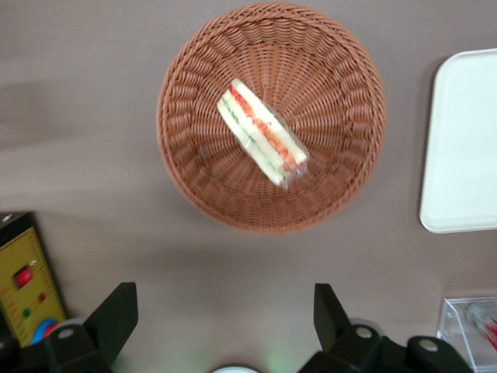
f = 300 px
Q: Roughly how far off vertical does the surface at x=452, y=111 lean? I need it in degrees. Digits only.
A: 90
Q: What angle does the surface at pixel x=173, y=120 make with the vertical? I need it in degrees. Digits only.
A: 29
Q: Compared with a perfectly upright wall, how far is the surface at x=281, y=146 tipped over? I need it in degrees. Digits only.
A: 50
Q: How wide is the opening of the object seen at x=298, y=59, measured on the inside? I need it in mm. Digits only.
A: 273
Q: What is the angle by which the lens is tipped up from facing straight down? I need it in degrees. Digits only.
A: 20
